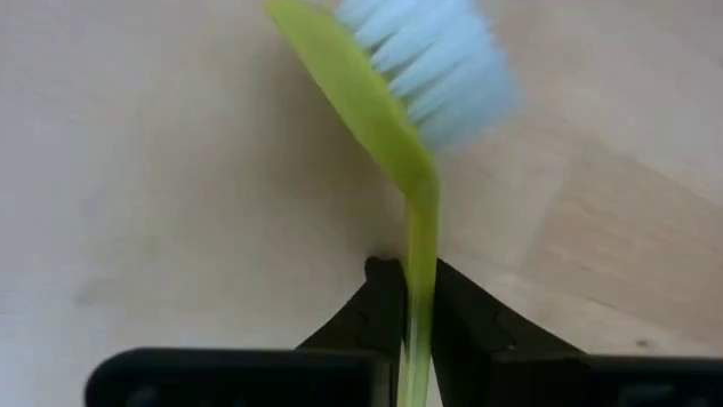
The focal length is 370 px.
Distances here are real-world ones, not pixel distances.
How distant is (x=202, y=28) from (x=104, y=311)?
0.080 m

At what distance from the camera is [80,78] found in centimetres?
8.6

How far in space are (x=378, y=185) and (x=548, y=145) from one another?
0.052 meters

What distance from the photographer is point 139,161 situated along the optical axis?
0.093 m

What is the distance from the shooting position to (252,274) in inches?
4.15

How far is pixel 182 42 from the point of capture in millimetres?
87

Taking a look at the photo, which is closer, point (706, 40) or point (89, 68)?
point (89, 68)

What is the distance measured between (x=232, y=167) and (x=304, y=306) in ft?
0.151

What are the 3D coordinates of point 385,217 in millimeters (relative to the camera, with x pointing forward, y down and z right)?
(107, 4, 7)

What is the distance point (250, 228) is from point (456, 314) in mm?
60

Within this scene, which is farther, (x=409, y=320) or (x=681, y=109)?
(x=681, y=109)

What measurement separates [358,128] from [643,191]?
0.317ft

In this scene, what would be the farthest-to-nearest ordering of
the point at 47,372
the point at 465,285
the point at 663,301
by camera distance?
the point at 663,301 → the point at 47,372 → the point at 465,285

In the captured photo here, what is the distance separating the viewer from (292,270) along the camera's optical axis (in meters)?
0.107

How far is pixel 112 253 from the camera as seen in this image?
0.098m

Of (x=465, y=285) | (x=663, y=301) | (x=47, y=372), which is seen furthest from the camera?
(x=663, y=301)

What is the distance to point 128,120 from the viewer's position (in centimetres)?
9.0

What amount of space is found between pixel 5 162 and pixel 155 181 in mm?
33

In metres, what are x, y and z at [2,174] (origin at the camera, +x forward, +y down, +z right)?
(0.089, -0.007, -0.086)

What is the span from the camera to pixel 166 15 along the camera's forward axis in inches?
3.34

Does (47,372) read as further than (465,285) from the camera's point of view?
Yes

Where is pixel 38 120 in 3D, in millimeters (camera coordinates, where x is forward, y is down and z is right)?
(87, -19, -76)

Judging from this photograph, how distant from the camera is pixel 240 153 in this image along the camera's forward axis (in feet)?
0.315
